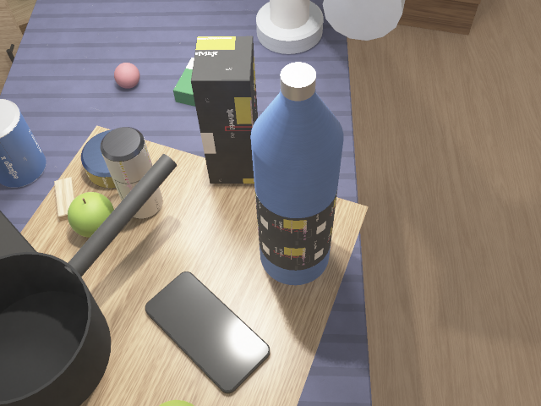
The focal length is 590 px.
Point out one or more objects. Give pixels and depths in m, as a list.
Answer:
- phone [208,331]: 0.688 m
- block [64,196]: 0.796 m
- ball [127,75]: 0.894 m
- bottle [296,178]: 0.543 m

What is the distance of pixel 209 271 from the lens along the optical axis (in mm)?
741

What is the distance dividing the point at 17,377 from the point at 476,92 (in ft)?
5.93

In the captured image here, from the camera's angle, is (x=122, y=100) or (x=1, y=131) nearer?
(x=1, y=131)

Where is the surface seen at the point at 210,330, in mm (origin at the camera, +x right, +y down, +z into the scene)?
(-71, 150, 689)

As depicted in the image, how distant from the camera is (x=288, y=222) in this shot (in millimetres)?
606

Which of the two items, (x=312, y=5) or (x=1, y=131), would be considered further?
(x=312, y=5)

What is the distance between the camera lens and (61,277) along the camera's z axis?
0.69m

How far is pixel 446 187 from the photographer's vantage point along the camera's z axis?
183.8 cm

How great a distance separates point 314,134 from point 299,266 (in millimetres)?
212

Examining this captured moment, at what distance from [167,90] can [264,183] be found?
41.3cm

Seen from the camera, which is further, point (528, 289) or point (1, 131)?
point (528, 289)

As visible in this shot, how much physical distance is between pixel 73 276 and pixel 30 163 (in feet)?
0.73

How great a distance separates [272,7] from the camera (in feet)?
3.03

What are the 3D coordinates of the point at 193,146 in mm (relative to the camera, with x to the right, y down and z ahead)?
(-113, -82, 856)

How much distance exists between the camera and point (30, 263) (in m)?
0.67

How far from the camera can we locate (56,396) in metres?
0.60

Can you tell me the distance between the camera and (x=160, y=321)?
696 mm
